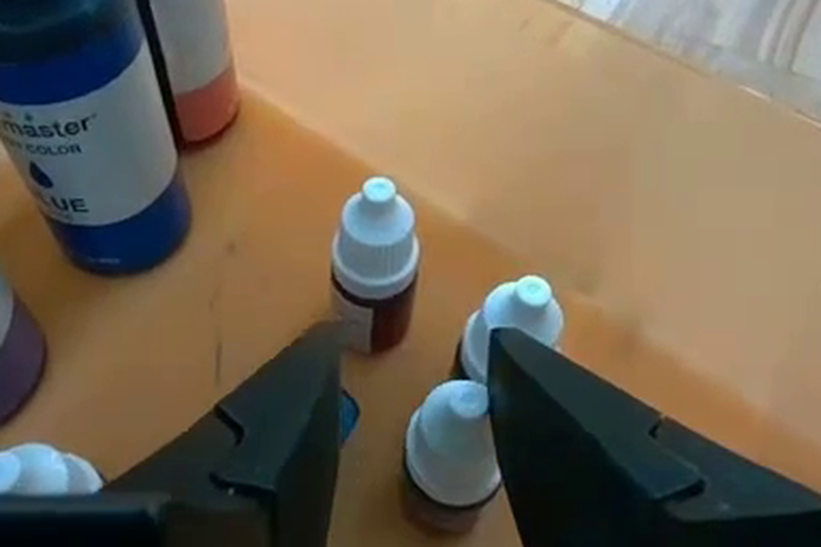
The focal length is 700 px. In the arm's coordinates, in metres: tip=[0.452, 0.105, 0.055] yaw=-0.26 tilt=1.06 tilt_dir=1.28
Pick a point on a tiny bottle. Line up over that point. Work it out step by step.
Tiny bottle: pixel (450, 449)
Spot straight below the gripper: (419, 400)
Offset right in the image ≈ 0.005 m
Offset up in the image ≈ -0.009 m
Image right, in the arm's axes = (cos(yaw), sin(yaw)) = (cos(-0.26), sin(-0.26)) = (0.966, -0.257)
Image up, in the arm's axes = (-sin(yaw), cos(yaw)) = (0.257, 0.966)
Move = offset right × image right + offset up × image up = 0.005 × (0.966, -0.257) + (-0.009) × (0.257, 0.966) = (0.003, -0.010) m
Goal = tip + move = (0.452, 0.105) + (0.003, -0.010) = (0.455, 0.095) m
Length of the move = √(0.003² + (-0.010)²) = 0.010 m
Lined up to begin with (within 0.02 m)? 0.010 < 0.02, so yes
